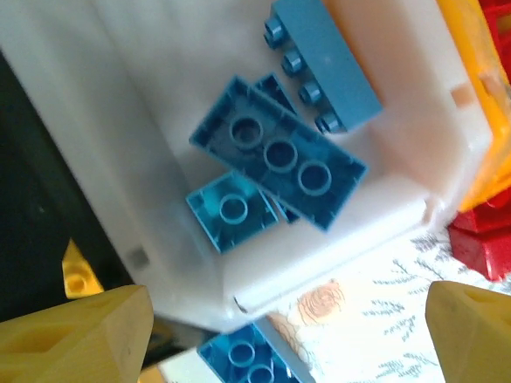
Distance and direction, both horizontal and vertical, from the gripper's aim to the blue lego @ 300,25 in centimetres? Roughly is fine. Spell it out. right one centimetre, then up seven centimetres
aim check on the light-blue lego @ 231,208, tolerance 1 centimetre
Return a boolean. false
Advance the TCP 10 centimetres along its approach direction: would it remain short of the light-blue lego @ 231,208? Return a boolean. false
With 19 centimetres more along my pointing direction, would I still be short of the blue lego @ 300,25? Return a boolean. false
